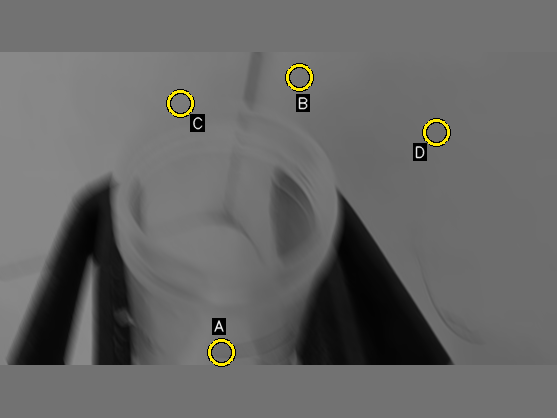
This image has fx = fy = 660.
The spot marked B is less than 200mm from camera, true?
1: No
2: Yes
1

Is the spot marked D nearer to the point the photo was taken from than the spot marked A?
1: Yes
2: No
2

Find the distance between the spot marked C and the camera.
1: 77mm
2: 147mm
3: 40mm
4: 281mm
4

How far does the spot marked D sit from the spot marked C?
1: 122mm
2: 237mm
1

